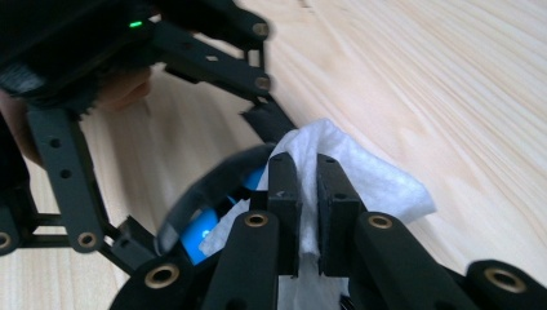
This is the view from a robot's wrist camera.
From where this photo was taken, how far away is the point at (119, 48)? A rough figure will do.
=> Somewhere near 9 cm.
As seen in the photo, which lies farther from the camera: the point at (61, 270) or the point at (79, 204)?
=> The point at (61, 270) is the more distant one.
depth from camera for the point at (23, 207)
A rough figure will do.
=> Approximately 9 cm.
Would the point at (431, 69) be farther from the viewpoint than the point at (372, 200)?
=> yes
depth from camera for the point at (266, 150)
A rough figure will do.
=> The point at (266, 150) sits about 12 cm away.
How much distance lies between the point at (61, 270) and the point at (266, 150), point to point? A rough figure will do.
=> It comes to 12 cm.
